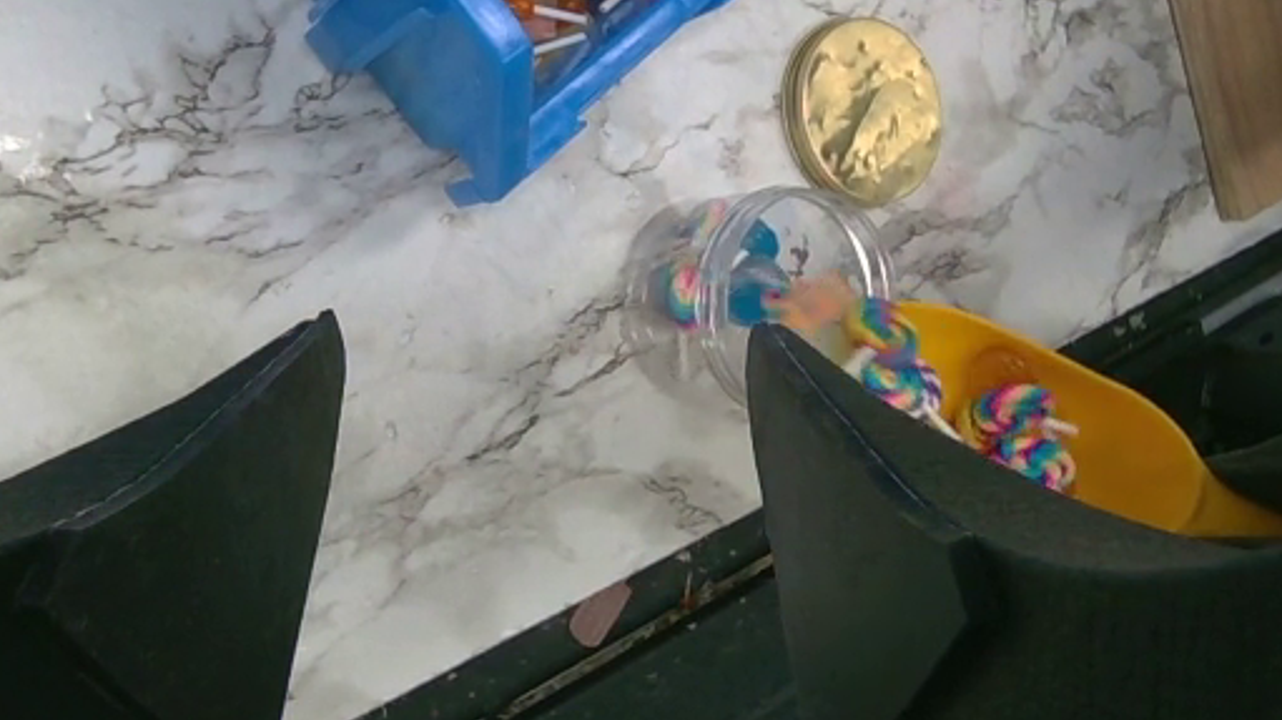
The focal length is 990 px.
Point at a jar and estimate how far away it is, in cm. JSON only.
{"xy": [716, 264], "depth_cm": 34.1}
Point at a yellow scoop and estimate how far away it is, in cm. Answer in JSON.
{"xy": [1140, 470], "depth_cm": 32.1}
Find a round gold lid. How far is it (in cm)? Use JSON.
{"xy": [861, 106], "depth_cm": 42.7}
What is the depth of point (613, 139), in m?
0.38
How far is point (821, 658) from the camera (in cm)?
10.3
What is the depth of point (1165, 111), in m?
0.55
